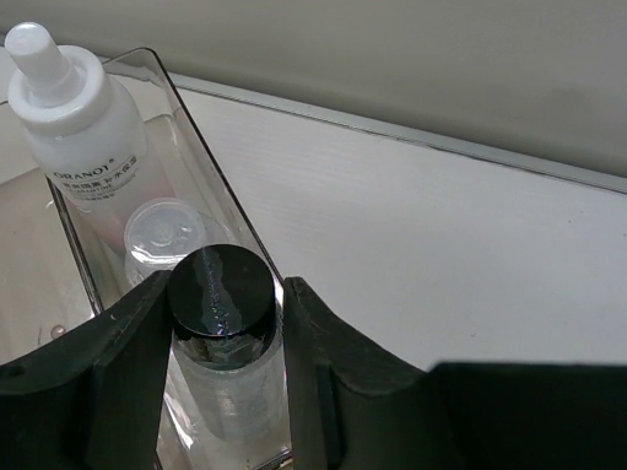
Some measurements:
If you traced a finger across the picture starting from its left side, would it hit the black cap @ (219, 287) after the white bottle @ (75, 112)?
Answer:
Yes
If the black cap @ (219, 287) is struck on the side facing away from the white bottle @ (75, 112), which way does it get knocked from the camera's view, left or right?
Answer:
Left
